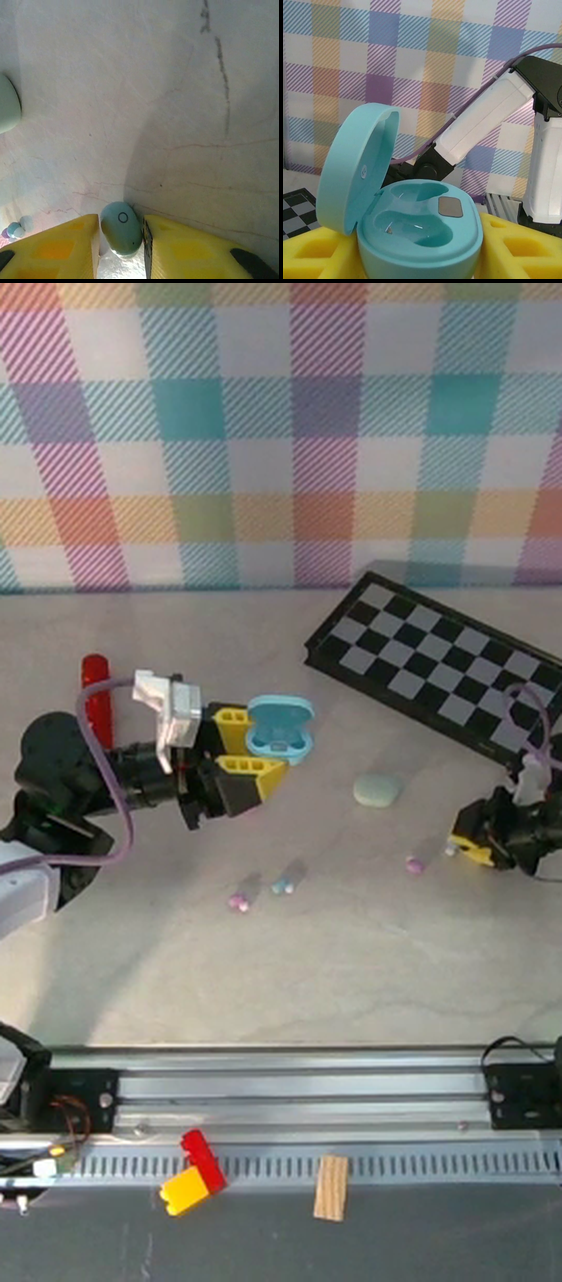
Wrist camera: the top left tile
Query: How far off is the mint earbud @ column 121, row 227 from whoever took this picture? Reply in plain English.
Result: 3.6 inches.
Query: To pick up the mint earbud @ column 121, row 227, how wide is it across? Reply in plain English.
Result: Best guess: 0.6 inches.
